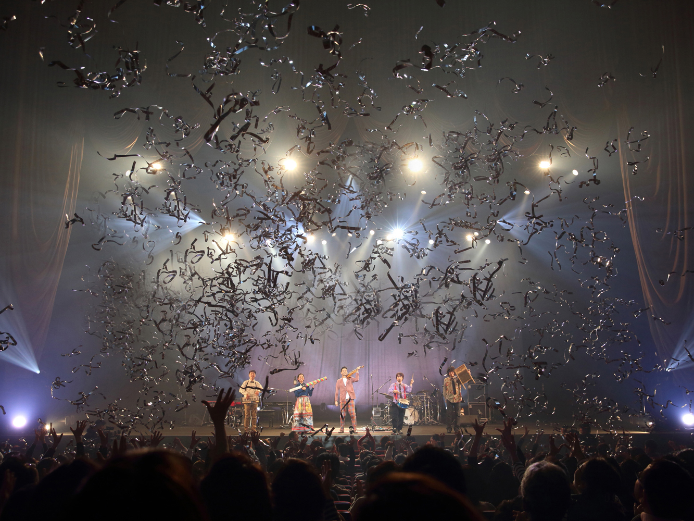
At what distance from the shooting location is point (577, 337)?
13553 mm

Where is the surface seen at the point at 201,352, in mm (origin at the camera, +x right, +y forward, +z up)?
(-4612, 14137, -2927)

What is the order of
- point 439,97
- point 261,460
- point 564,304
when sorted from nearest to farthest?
point 261,460, point 439,97, point 564,304

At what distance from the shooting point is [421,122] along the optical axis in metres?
8.02

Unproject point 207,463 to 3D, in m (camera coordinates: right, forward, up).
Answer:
(-1.02, 3.26, -1.48)

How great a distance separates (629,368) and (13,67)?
51.5ft

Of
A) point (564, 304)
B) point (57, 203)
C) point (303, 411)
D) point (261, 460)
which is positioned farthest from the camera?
point (564, 304)

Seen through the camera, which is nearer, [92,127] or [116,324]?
[92,127]

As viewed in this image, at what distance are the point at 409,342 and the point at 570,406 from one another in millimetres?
5377

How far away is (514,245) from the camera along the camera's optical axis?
14.6 metres

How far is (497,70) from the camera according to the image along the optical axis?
6.74m

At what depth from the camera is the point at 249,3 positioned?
5618 mm

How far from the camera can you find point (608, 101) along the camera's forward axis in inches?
281

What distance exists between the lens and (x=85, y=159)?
9.15 meters

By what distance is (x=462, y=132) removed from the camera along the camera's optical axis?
326 inches

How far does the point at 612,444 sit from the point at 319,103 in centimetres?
801

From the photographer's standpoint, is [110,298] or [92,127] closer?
[92,127]

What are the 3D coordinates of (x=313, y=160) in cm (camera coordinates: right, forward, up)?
(-72, 967, 217)

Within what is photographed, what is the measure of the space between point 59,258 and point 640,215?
12.3 m

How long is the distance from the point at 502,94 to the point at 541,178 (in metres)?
3.96

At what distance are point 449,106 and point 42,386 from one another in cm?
1174

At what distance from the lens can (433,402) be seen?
518 inches

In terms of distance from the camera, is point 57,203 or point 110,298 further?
point 110,298
